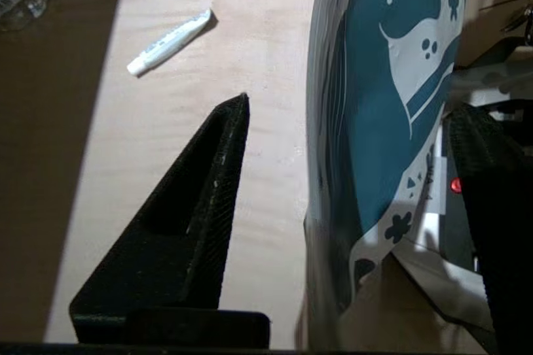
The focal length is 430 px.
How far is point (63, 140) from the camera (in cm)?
30.6
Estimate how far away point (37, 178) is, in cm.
30.1
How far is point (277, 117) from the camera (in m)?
0.29
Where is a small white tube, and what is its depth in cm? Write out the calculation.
Location: (168, 43)
Edges: (130, 73), (213, 13)
Span in the image = sqrt((213 - 130)^2 + (73 - 13)^2) = 102 px
True span: about 7.3 cm
Distance from the camera = focal length * true span / span in the image = 430 * 7.3 / 102 = 30.8 cm
